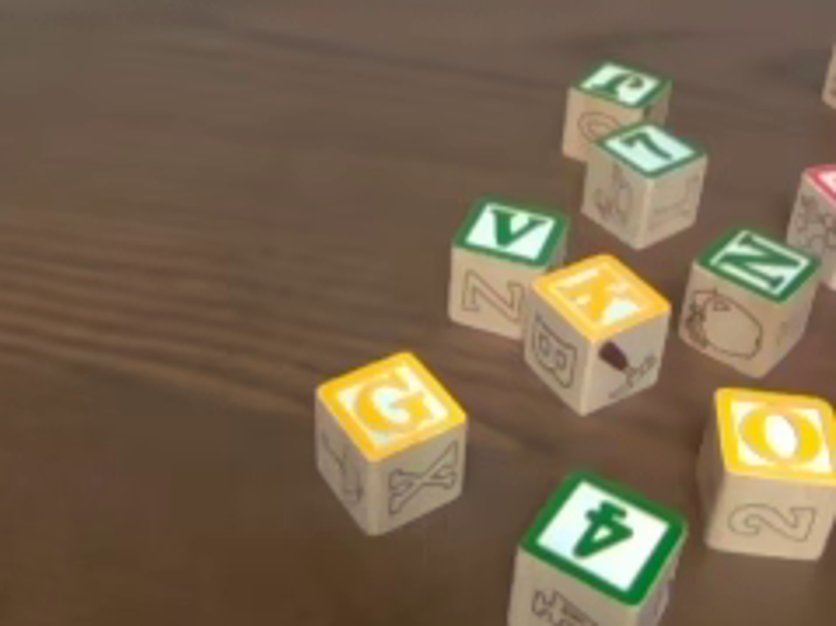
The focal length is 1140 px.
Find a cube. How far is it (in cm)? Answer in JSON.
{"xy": [599, 554], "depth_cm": 25.7}
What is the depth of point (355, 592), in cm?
28.5
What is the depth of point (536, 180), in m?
0.43
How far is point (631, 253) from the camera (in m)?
0.40
